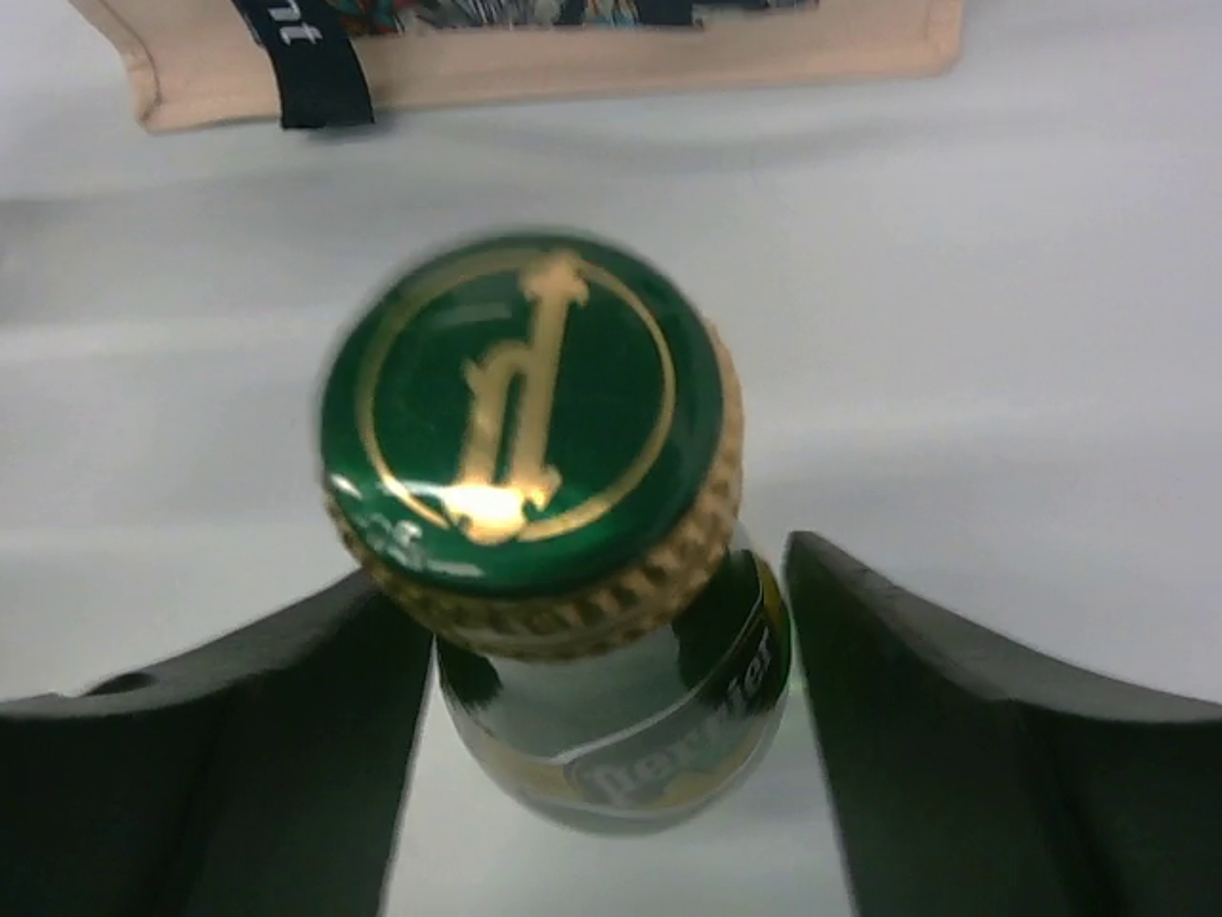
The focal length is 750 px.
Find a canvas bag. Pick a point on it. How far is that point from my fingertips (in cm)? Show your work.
Where the fingertips would meet: at (613, 547), depth ≈ 14.9 cm
Canvas bag: at (205, 62), depth ≈ 30.6 cm
Ahead = object depth - fingertip depth = 30.6 - 14.9 = 15.7 cm
Right of the fingertips ≈ -17.1 cm
Down from the fingertips ≈ -18.3 cm
Distance = sqrt(ahead^2 + right^2 + down^2) = sqrt(15.7^2 + (-17.1)^2 + (-18.3)^2) = 29.6 cm
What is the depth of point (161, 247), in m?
0.29
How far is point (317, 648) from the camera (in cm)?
8.9
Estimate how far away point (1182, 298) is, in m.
0.26
